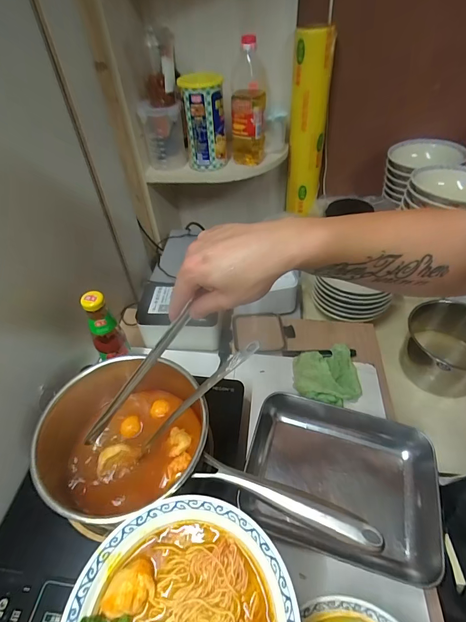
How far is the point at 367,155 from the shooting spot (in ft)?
3.246

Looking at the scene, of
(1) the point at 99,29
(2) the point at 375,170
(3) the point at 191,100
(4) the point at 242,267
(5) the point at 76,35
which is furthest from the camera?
(2) the point at 375,170

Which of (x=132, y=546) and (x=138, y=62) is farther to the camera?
(x=138, y=62)

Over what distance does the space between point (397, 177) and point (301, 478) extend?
0.771 meters

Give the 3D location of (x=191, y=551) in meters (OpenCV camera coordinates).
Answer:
(-0.039, 0.223, 0.309)

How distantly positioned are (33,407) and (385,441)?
1.728 feet

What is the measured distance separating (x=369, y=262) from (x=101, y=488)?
0.412m

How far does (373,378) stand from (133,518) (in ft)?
1.545

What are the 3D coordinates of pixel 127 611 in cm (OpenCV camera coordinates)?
(-8.8, 25.2, 28.0)

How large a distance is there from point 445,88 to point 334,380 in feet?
2.634

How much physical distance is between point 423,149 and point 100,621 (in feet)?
3.717

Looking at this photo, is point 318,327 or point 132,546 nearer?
point 132,546

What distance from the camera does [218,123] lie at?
0.794m

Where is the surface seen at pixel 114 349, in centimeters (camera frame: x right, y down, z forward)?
(-20.1, 6.6, 56.3)

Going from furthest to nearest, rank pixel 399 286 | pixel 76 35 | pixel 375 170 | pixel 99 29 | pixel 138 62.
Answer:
pixel 375 170 > pixel 138 62 > pixel 99 29 > pixel 76 35 > pixel 399 286

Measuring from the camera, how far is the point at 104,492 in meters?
0.412

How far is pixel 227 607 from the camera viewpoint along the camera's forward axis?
28.1 cm

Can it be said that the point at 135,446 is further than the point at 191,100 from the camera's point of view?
No

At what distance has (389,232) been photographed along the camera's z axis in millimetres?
333

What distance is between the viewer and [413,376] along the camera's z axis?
2.209 ft

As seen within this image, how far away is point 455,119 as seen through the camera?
3.047ft

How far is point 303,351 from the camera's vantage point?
2.145 feet

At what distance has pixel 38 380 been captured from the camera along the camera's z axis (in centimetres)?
48.8
